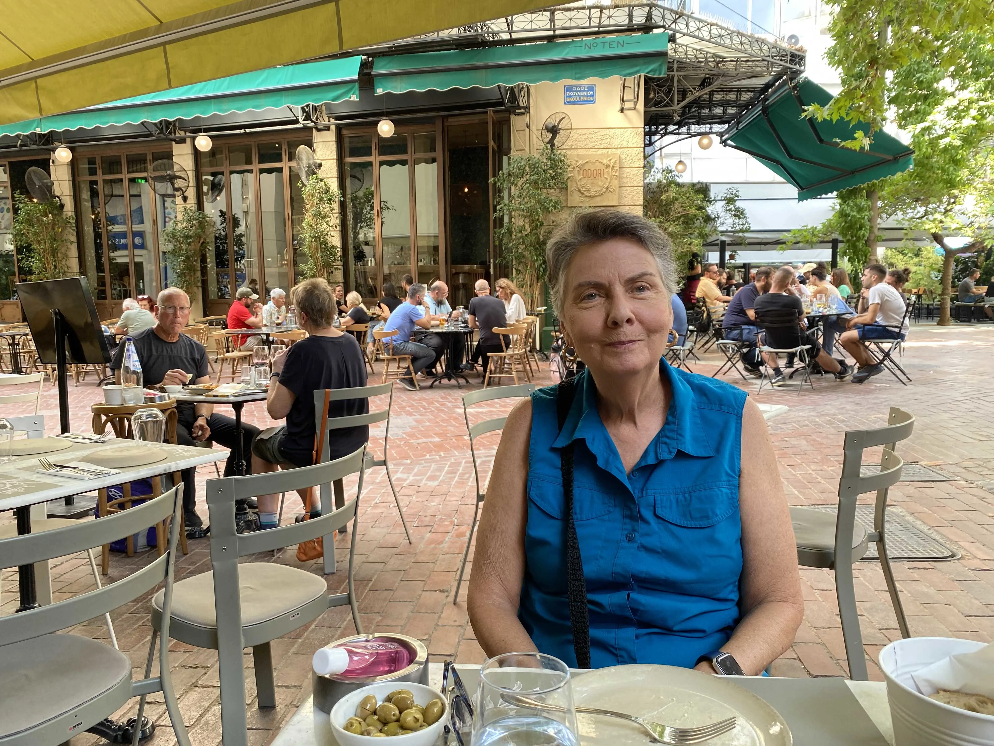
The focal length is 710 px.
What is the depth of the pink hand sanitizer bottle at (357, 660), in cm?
99.9
